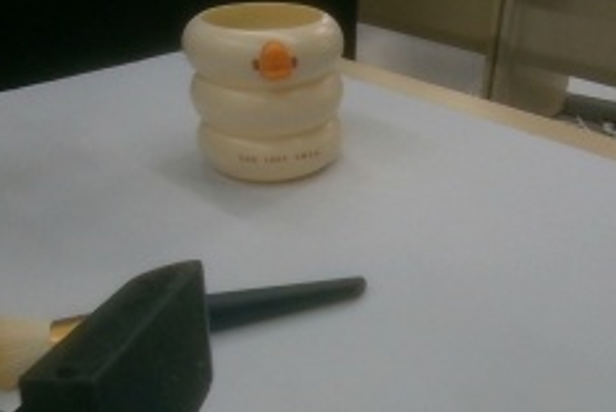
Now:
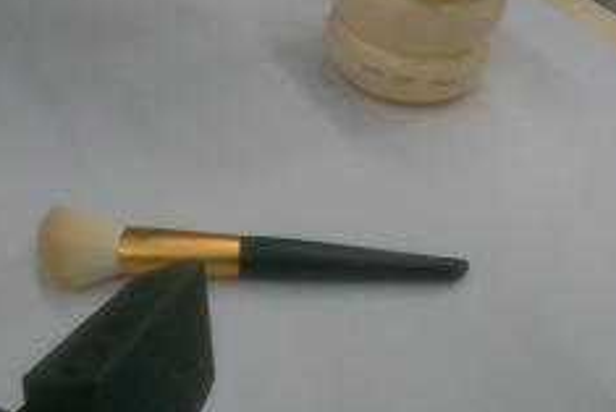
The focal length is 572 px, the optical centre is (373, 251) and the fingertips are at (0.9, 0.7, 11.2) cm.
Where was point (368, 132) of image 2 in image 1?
[253, 208]
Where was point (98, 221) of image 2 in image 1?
[25, 319]
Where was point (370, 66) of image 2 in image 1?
[244, 156]
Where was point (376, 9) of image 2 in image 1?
[236, 108]
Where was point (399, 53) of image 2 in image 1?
[265, 139]
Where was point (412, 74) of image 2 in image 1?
[281, 154]
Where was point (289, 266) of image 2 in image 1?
[210, 316]
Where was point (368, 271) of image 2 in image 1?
[281, 306]
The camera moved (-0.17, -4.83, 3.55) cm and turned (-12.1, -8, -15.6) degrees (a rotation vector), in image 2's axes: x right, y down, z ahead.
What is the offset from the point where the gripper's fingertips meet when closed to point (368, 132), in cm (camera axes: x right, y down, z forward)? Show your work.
Match in image 1: (253, 208)
Lens distortion: small
Corrected for the turn = (253, 208) rotated by (12.1, 8, 15.6) degrees = (363, 65)
Parallax in y = 65 - 132 = -67 px
Pixels from centre = 65 - 251 = -186 px
Depth = (focal length * move down - pixels from centre * move ahead) / parallax = (572 * (-4.83) - (-186) * 3.55) / (-67) = (-2762.76 - (-660.3)) / (-67) = -2102.46 / (-67) = 31.4 cm
Right of the camera = (x - centre x) * depth / focal length = (368 - 373) * 31.4 / 572 = -0.3 cm
Down from the camera = (y - centre y) * depth / focal length = (132 - 251) * 31.4 / 572 = -6.5 cm
From the fingertips = (right, down, depth) - fingertips = (-0.3, -6.5, 31.4) - (0.9, 0.7, 11.2) = (-1.2, -7.2, 20.2) cm
Between the fingers? no
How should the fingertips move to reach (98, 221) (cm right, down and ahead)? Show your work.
Match in image 1: (25, 319)
Lens distortion: small
Corrected for the turn = (25, 319) rotated by (12.1, 8, 15.6) degrees = (133, 118)
Parallax in y = 118 - 221 = -103 px
Pixels from centre = 118 - 251 = -133 px
Depth = (focal length * move down - pixels from centre * move ahead) / parallax = (572 * (-4.83) - (-133) * 3.55) / (-103) = (-2762.76 - (-472.15)) / (-103) = -2290.61 / (-103) = 22.2 cm
Right of the camera = (x - centre x) * depth / focal length = (98 - 373) * 22.2 / 572 = -10.7 cm
Down from the camera = (y - centre y) * depth / focal length = (221 - 251) * 22.2 / 572 = -1.2 cm
From the fingertips = (right, down, depth) - fingertips = (-10.7, -1.2, 22.2) - (0.9, 0.7, 11.2) = (-11.6, -1.9, 11.0) cm
Between the fingers? no
